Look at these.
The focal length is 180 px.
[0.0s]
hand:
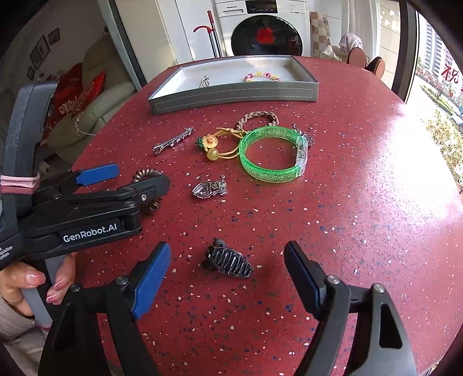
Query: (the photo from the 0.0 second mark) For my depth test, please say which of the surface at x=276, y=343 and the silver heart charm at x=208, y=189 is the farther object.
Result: the silver heart charm at x=208, y=189
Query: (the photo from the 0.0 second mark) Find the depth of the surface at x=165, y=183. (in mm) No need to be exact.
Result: 148 millimetres
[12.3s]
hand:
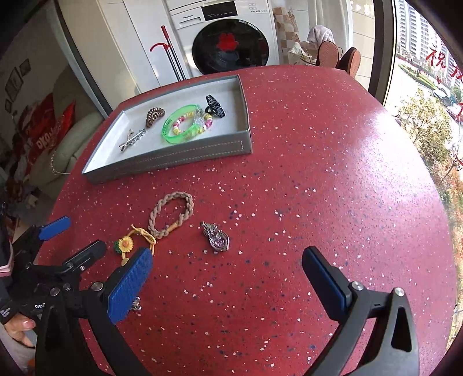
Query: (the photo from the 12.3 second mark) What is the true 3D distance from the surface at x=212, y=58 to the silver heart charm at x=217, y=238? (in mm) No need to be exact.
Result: 1207 millimetres
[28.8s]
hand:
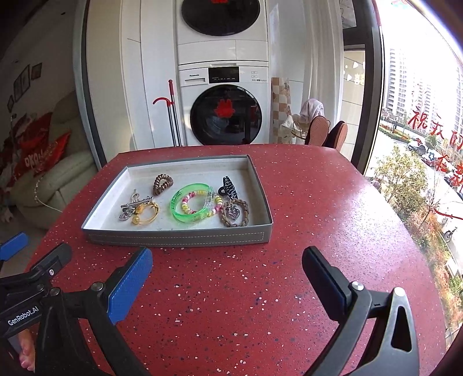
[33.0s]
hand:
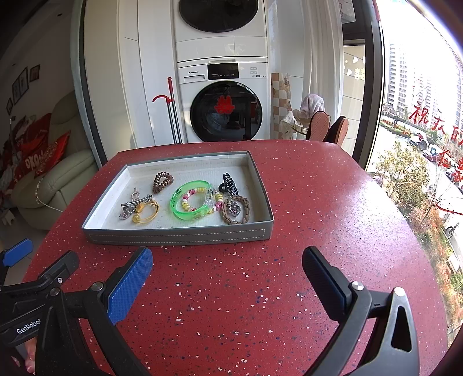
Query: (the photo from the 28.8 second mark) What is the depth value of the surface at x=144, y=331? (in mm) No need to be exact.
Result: 136 millimetres
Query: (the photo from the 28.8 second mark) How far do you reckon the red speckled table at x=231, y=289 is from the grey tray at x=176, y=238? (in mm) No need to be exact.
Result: 93 millimetres
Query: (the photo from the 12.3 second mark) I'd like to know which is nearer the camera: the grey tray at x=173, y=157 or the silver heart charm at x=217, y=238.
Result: the silver heart charm
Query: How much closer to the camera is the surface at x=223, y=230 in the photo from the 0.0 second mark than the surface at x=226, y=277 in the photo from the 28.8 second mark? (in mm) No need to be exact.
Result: 45 millimetres
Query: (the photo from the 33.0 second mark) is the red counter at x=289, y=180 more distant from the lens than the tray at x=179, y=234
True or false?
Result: true
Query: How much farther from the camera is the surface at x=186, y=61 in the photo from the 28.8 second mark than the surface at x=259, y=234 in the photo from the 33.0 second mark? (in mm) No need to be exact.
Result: 660 millimetres
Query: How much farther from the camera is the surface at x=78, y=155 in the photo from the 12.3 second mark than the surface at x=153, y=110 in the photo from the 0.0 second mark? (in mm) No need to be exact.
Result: 511 millimetres
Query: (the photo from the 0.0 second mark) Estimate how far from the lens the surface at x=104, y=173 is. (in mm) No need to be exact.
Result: 181 millimetres
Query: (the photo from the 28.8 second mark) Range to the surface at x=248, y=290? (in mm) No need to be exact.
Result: 180 millimetres
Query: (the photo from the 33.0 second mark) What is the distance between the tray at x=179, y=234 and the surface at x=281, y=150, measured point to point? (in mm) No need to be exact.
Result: 354 millimetres
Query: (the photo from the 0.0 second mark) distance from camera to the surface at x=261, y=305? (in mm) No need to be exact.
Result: 111 millimetres
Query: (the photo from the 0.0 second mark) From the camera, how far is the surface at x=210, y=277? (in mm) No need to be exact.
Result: 129 millimetres
